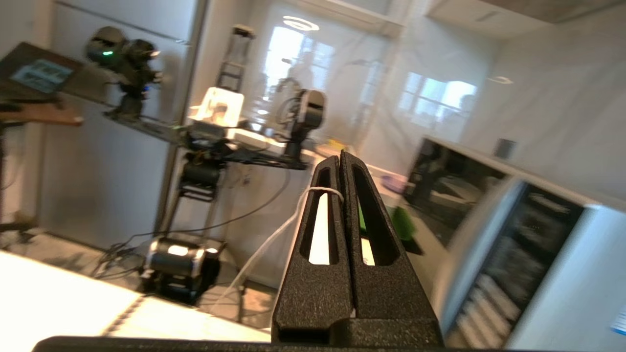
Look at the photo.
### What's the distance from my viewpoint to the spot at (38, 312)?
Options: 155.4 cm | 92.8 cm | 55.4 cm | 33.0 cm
33.0 cm

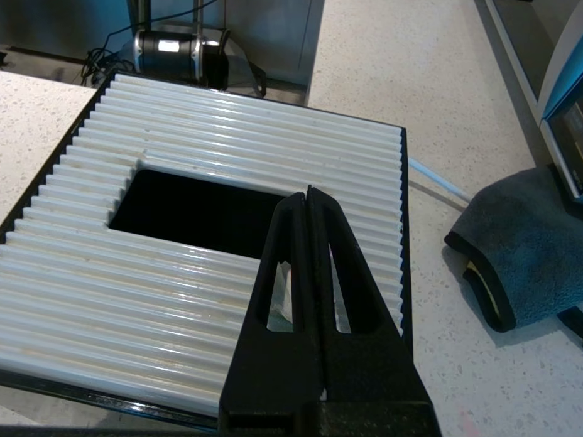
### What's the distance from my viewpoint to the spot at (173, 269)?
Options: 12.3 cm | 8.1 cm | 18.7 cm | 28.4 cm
12.3 cm

